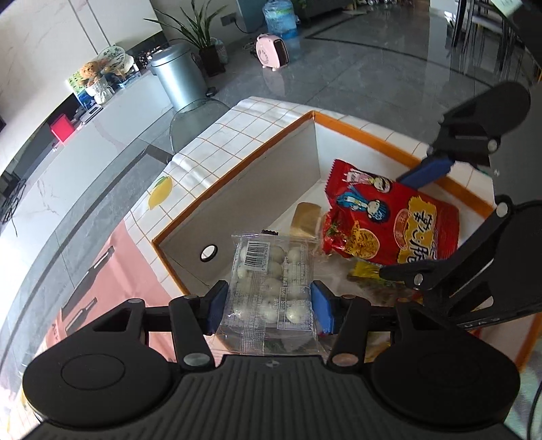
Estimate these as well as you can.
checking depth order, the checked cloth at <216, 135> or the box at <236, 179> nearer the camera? The box.
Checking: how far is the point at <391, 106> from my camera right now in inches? Around 39.1 inches.
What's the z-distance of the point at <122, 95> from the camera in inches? Around 44.0 inches.
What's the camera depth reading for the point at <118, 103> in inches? Around 44.3 inches.
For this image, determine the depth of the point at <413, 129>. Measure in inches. Around 35.3 inches.
